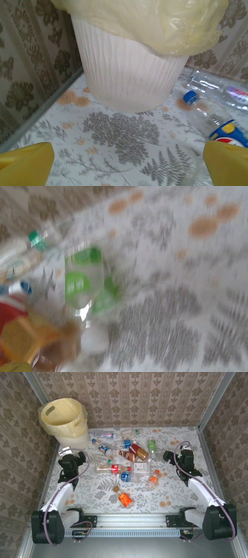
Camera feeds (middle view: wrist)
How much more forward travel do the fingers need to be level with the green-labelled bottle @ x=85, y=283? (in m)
0.181

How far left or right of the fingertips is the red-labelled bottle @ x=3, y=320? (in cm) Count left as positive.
+17.8

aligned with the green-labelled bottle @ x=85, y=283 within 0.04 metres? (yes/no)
No.

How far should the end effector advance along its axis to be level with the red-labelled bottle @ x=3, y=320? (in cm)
17.2

